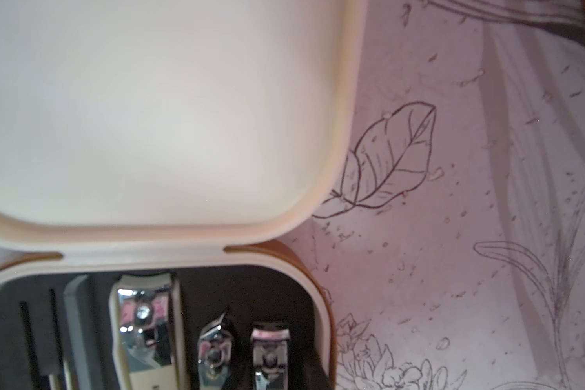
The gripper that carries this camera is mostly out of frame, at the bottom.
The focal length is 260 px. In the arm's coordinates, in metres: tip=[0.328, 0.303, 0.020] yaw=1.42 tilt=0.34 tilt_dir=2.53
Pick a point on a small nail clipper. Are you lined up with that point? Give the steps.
Small nail clipper: at (270, 387)
Going straight down, the gripper lands at: (277, 366)
Error right in the picture ≈ -0.004 m
Error up in the picture ≈ 0.001 m
Picture right, in the arm's axes = (cos(yaw), sin(yaw)) = (cos(1.42), sin(1.42)) = (0.150, 0.989)
Picture up, in the arm's axes = (-sin(yaw), cos(yaw)) = (-0.989, 0.150)
Move = error right * picture right + error up * picture up = -0.004 * (0.150, 0.989) + 0.001 * (-0.989, 0.150) = (-0.002, -0.004) m
New position = tip + move = (0.328, 0.303) + (-0.002, -0.004) = (0.326, 0.299) m
Distance to move = sqrt((-0.002)^2 + (-0.004)^2) = 0.004 m
Lined up (within 0.02 m)? 0.004 < 0.02, so yes
